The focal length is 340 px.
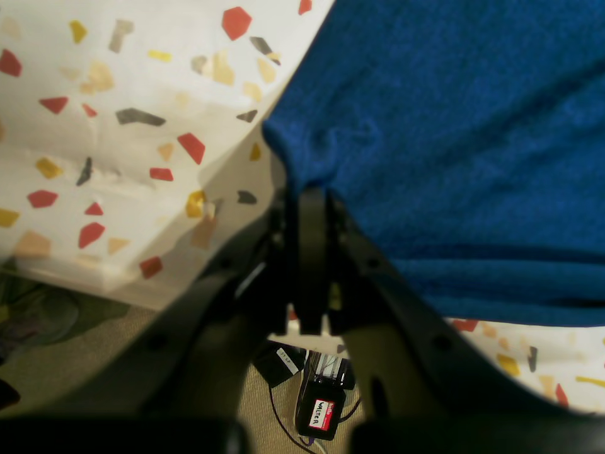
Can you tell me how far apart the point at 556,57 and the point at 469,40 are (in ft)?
0.15

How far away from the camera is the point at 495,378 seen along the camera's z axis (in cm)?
5.6

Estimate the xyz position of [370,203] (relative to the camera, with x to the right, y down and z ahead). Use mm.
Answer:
(31, -10, 154)

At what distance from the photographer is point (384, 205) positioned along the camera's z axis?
155mm

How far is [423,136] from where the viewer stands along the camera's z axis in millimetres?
156

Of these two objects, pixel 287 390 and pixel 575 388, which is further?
pixel 287 390

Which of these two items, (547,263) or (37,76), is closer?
(37,76)

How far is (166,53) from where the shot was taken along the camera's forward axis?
0.15 meters

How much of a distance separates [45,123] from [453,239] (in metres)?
0.19

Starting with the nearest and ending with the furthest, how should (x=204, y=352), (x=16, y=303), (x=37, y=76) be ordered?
(x=204, y=352)
(x=37, y=76)
(x=16, y=303)

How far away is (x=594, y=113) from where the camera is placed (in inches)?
6.50

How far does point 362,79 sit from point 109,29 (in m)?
0.11

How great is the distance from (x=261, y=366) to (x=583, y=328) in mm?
837

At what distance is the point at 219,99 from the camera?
15.8 centimetres

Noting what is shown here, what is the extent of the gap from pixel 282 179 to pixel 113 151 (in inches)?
2.98

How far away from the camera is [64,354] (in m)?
0.86

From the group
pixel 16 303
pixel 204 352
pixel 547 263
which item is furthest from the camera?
pixel 16 303

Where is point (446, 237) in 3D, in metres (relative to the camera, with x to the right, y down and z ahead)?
(0.067, 0.005, 0.160)

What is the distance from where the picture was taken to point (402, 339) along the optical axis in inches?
2.55

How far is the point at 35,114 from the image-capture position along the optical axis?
0.14m

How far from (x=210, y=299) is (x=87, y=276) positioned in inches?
3.52

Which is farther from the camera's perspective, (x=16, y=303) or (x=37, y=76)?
(x=16, y=303)

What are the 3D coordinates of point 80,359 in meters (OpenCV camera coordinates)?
(-0.565, 0.337, 0.864)
